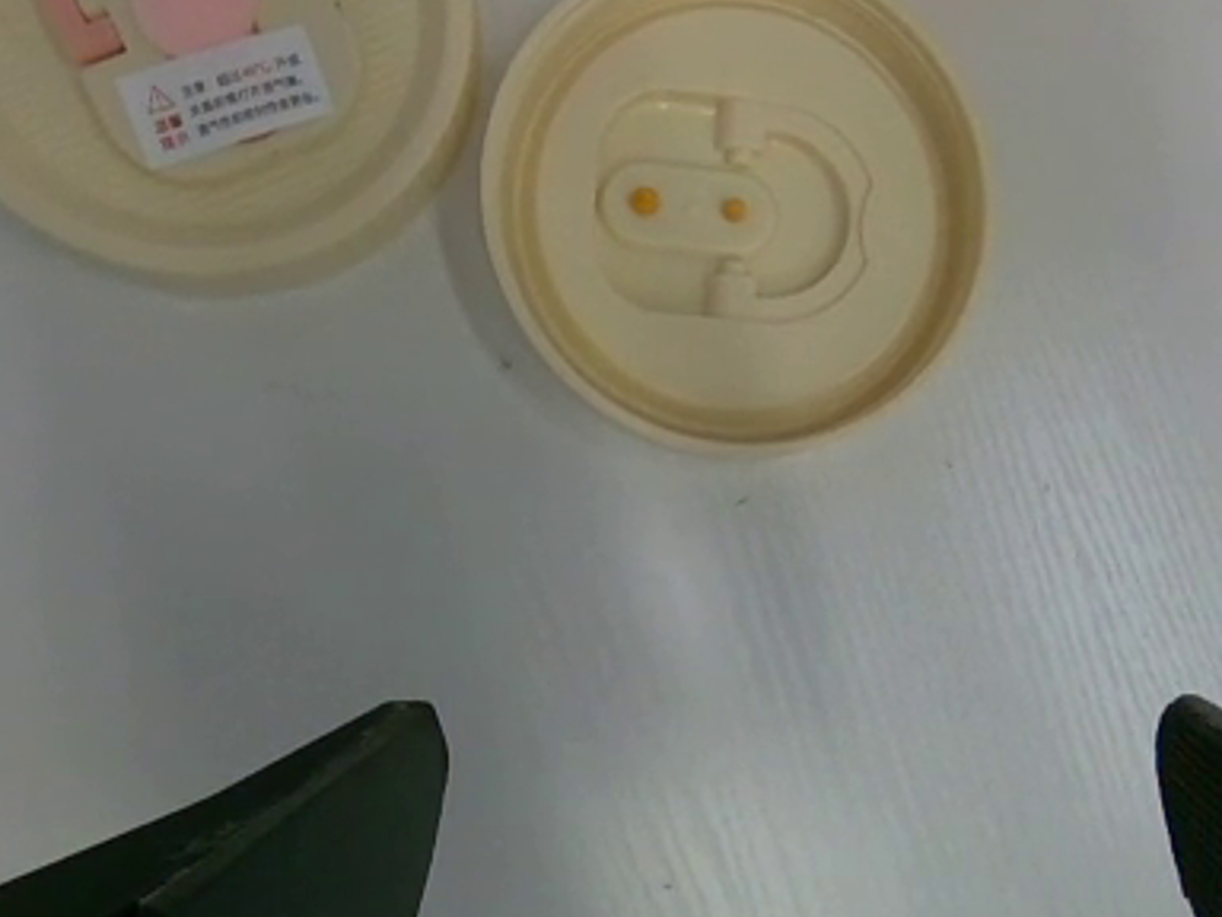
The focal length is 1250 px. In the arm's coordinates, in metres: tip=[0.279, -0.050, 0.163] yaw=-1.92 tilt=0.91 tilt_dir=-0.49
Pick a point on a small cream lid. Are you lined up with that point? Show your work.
Small cream lid: pixel (739, 202)
Spot straight below the gripper: (689, 672)
Gap right in the picture ~ 0.012 m
Gap up in the picture ~ 0.109 m
Picture right, in the arm's axes = (cos(yaw), sin(yaw)) = (cos(-1.92), sin(-1.92)) = (-0.342, -0.940)
Picture up, in the arm's axes = (-sin(yaw), cos(yaw)) = (0.940, -0.342)
Move = gap right * picture right + gap up * picture up = 0.012 * (-0.342, -0.940) + 0.109 * (0.940, -0.342) = (0.098, -0.049) m
Target = tip + move = (0.279, -0.050) + (0.098, -0.049) = (0.377, -0.099) m
Distance to move = sqrt(0.098**2 + (-0.049)**2) = 0.110 m
Lined up (within 0.02 m)? 0.110 >= 0.02, so no
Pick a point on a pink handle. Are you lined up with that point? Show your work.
Pink handle: pixel (87, 36)
Spot straight below the gripper: (689, 672)
Gap right in the picture ~ -0.126 m
Gap up in the picture ~ 0.133 m
Picture right, in the arm's axes = (cos(yaw), sin(yaw)) = (cos(-1.92), sin(-1.92)) = (-0.342, -0.940)
Picture up, in the arm's axes = (-sin(yaw), cos(yaw)) = (0.940, -0.342)
Move = gap right * picture right + gap up * picture up = -0.126 * (-0.342, -0.940) + 0.133 * (0.940, -0.342) = (0.168, 0.073) m
Target = tip + move = (0.279, -0.050) + (0.168, 0.073) = (0.447, 0.023) m
Distance to move = sqrt(0.168**2 + 0.073**2) = 0.183 m
Lined up (within 0.02 m)? 0.183 >= 0.02, so no
